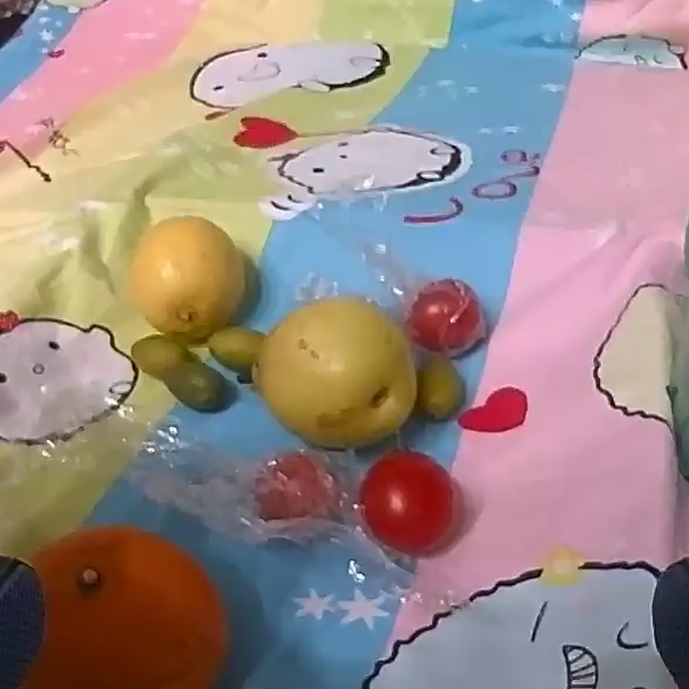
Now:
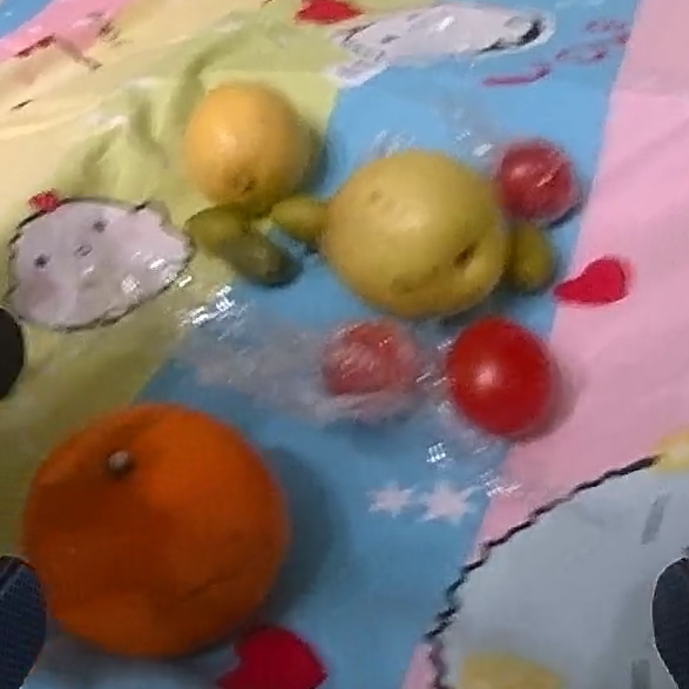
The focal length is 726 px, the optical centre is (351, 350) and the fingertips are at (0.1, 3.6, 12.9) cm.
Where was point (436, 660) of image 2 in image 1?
out of view
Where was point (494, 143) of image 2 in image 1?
[409, 286]
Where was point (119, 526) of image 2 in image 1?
[86, 629]
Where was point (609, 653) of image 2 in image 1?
out of view
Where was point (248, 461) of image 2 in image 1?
[193, 574]
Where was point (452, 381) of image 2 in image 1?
[366, 507]
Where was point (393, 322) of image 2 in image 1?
[318, 452]
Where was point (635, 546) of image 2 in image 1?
[522, 645]
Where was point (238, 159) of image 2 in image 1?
[180, 292]
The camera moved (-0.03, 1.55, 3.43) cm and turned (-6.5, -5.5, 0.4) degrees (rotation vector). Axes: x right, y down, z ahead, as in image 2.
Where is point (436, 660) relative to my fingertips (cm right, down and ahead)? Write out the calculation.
Same point in image 1: out of view, so can't triangulate
Depth: about 15.1 cm
Right of the camera: about 1.9 cm
Down from the camera: about 6.9 cm
Offset = (right, down, depth) - fingertips = (1.9, 6.9, 15.1) - (0.1, 3.6, 12.9) = (1.8, 3.3, 2.2) cm
Would the fingertips close on that exact spot? no
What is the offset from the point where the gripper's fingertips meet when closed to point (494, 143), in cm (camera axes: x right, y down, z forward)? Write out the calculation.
Same point in image 1: (409, 286)
Lens distortion: too large to triangulate
Depth: about 26.4 cm
Right of the camera: about 5.4 cm
Down from the camera: about -7.9 cm
Offset = (right, down, depth) - fingertips = (5.4, -7.9, 26.4) - (0.1, 3.6, 12.9) = (5.3, -11.5, 13.5) cm
Would the fingertips close on that exact spot? no
